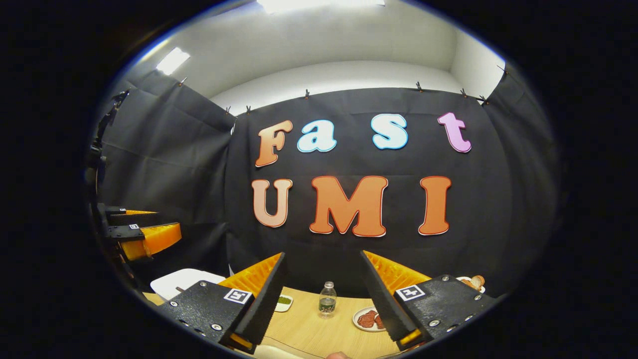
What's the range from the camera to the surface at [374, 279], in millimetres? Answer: 95mm.
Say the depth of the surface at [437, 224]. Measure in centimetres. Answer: 60.3cm.
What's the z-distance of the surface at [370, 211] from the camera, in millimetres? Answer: 724mm.
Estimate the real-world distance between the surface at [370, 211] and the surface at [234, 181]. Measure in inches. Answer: 38.1in.
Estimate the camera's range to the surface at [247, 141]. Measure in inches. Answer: 43.6in.
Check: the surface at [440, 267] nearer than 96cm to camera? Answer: Yes.
